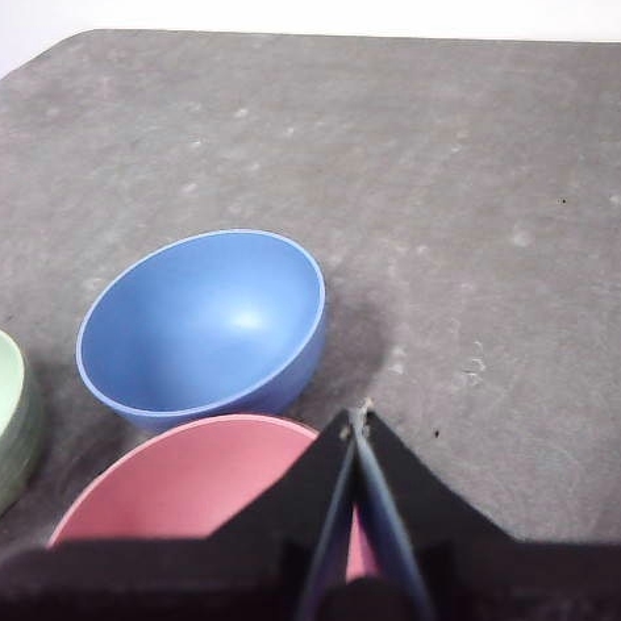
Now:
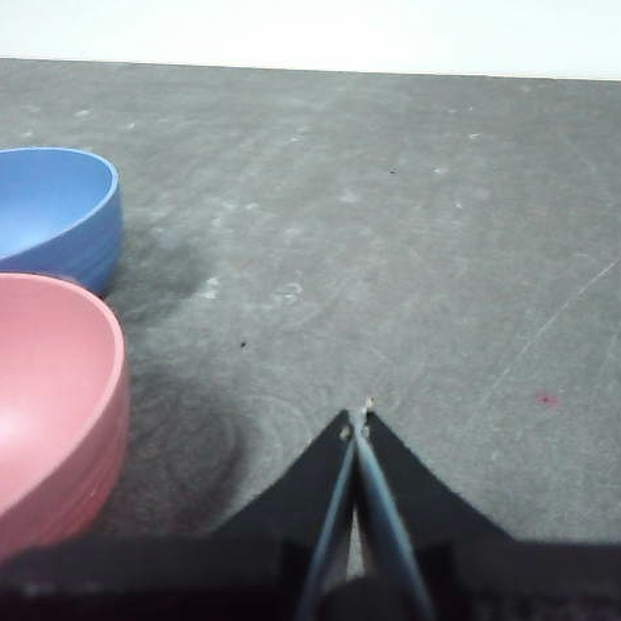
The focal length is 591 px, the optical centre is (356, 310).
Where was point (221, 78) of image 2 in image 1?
[368, 55]
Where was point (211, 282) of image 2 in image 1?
[397, 352]
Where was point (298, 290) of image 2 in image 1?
[481, 367]
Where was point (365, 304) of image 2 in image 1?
[550, 390]
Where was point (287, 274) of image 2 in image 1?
[468, 345]
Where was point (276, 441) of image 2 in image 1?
hidden
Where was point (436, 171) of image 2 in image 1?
[613, 200]
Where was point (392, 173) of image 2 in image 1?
[564, 202]
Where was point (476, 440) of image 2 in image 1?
out of view
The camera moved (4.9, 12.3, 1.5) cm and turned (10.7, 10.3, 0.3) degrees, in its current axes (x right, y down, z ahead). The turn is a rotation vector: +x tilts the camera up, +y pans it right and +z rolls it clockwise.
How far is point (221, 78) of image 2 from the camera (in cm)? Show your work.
Same point in image 1: (368, 55)
Lens distortion: small
Corrected for the turn = (368, 55) rotated by (-10.7, -10.3, -0.3) degrees = (262, 176)
Shift in y = 176 - 78 = 98 px
Pixels from centre = 176 - 310 = -134 px
Depth = (focal length · move down - pixels from centre · move ahead) / shift = (591 · 12.3 - (-134) · 1.5) / 98 = (7269.3 - (-201)) / 98 = 7470.3 / 98 = 76.2 cm
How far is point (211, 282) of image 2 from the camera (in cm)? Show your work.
Same point in image 1: (397, 352)
Lens distortion: small
Corrected for the turn = (397, 352) rotated by (-10.7, -10.3, -0.3) degrees = (290, 466)
Shift in y = 466 - 282 = 184 px
Pixels from centre = 466 - 310 = 156 px
Depth = (focal length · move down - pixels from centre · move ahead) / shift = (591 · 12.3 - 156 · 1.5) / 184 = (7269.3 - 234) / 184 = 7035.3 / 184 = 38.2 cm
